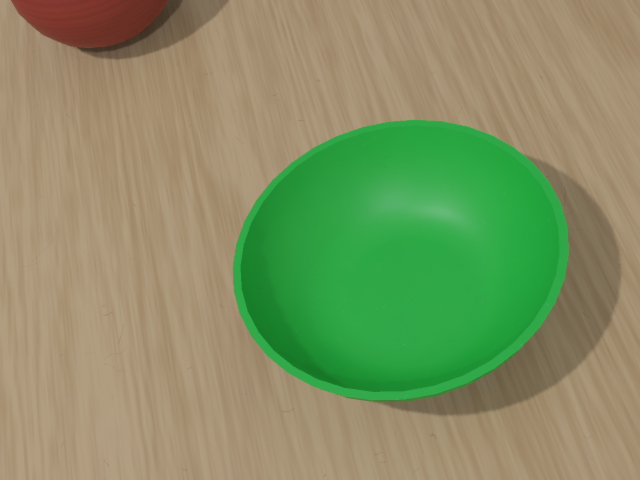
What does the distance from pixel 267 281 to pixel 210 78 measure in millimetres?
136

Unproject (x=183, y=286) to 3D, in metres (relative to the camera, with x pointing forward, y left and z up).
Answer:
(0.427, 0.055, -0.019)

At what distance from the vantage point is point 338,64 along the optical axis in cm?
48.1

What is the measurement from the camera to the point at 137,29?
49.8cm

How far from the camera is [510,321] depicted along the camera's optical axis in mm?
374

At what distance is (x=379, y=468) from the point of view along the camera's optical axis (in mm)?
365

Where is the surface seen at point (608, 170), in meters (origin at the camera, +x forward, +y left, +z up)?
(0.417, -0.113, 0.027)

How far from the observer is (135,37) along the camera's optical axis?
1.708 ft

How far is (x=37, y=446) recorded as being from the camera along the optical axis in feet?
1.31

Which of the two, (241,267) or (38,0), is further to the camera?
(38,0)

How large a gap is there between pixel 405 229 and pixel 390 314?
39mm

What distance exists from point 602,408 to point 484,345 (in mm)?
45

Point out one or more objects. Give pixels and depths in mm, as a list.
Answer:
- bowl [400,260]: 408 mm

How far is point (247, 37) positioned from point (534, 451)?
0.806 feet

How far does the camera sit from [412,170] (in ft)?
1.36

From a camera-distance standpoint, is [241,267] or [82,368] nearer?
[241,267]

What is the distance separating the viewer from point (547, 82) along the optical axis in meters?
0.45
